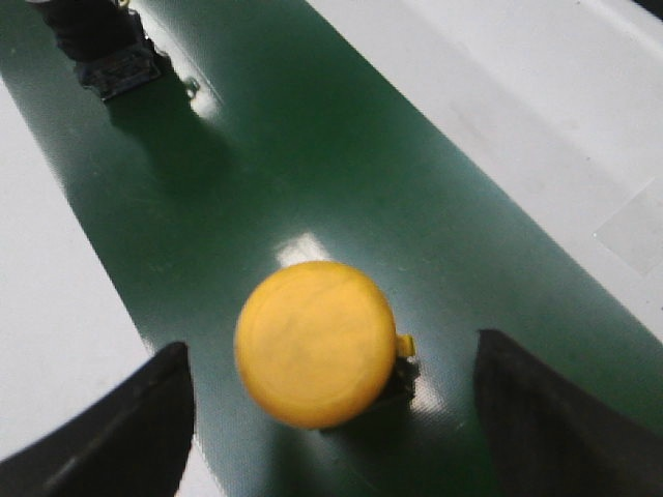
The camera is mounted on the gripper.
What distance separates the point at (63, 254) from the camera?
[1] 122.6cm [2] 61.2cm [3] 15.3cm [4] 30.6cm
[4] 30.6cm

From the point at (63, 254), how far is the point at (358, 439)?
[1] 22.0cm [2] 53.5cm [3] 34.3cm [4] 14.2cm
[1] 22.0cm

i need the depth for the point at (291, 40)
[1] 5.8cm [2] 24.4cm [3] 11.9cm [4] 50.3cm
[2] 24.4cm

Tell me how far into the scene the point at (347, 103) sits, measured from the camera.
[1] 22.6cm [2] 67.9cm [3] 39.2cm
[1] 22.6cm

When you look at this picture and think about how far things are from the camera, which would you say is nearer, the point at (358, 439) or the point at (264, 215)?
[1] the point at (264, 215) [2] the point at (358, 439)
[2] the point at (358, 439)

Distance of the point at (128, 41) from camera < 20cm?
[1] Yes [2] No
[2] No

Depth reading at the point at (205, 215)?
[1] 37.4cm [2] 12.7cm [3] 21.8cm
[3] 21.8cm

